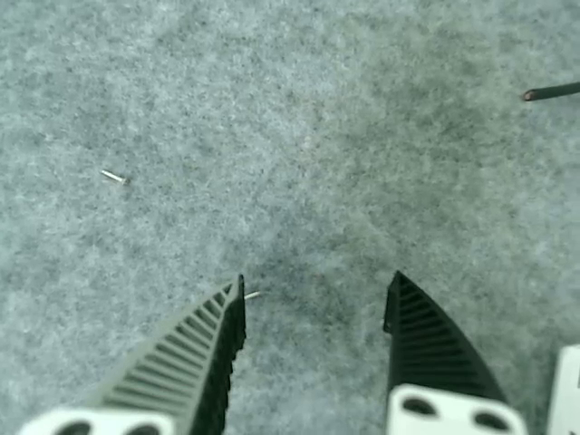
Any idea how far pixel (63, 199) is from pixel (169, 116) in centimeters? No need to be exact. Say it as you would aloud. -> four centimetres
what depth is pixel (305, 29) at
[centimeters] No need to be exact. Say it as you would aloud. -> twelve centimetres
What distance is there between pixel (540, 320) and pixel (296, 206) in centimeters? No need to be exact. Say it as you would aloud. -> nine centimetres
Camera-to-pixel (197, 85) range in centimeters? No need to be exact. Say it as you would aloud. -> twelve centimetres
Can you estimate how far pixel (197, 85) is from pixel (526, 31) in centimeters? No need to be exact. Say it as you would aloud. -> ten centimetres
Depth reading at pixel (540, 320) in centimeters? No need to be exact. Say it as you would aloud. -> fourteen centimetres
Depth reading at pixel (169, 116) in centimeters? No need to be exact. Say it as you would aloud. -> twelve centimetres
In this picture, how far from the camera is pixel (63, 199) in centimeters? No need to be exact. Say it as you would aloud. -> twelve centimetres
